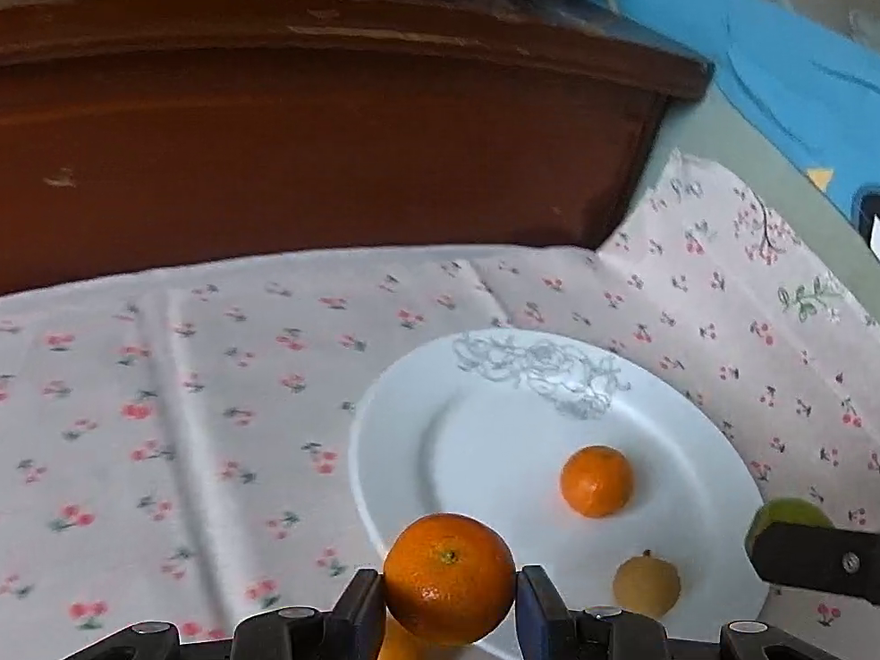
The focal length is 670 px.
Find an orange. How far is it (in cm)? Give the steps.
Location: (446, 570)
Edges: (449, 514), (449, 645)
Size in pixels = 645 - 514 = 131 px
Physical size ≈ 3.0 cm
Depth = focal length · physical size / size in pixels = 670 · 3.0 / 131 = 15.3 cm
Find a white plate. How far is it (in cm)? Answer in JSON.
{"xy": [471, 424], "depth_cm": 32.1}
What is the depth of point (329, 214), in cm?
37.7
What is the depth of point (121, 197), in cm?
30.5
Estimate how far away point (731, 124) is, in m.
0.390
